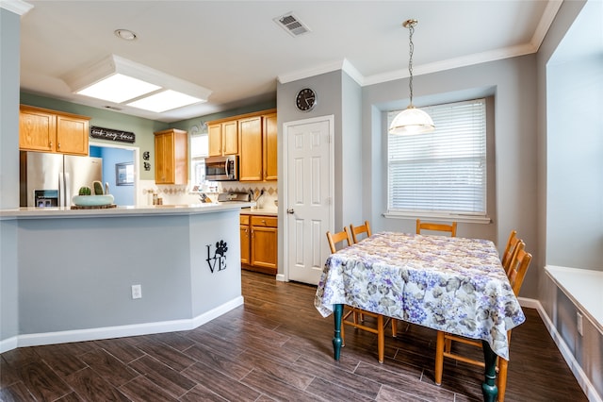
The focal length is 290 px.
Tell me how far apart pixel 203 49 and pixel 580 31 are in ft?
10.7

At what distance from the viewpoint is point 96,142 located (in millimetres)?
5059

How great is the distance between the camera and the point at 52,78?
3.81 meters

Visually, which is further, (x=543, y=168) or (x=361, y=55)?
(x=361, y=55)

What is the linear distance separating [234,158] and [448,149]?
127 inches

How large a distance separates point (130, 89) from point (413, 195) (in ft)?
13.4

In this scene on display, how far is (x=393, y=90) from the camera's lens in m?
3.69

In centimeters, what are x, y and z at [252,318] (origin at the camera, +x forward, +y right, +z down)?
(279, -48, 114)

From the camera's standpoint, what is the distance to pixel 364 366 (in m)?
2.02

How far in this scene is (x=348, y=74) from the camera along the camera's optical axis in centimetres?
353

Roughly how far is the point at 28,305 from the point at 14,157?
3.84ft

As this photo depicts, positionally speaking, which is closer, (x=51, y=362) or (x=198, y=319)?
(x=51, y=362)

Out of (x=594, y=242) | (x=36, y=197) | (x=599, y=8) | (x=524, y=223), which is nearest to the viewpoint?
(x=599, y=8)

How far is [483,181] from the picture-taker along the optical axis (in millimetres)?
3523

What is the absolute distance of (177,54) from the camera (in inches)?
126

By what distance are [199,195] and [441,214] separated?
173 inches

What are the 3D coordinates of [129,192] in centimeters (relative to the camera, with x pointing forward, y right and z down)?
(648, -388, -20)

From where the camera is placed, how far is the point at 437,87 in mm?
3428

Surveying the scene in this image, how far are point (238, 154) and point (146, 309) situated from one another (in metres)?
2.89

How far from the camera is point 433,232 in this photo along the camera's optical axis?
3789 mm

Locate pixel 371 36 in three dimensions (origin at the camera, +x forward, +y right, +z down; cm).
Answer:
(281, 69, -161)

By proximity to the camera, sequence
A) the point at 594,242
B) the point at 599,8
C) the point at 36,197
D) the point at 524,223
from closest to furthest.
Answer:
1. the point at 599,8
2. the point at 594,242
3. the point at 524,223
4. the point at 36,197

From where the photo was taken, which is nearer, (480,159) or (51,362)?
(51,362)
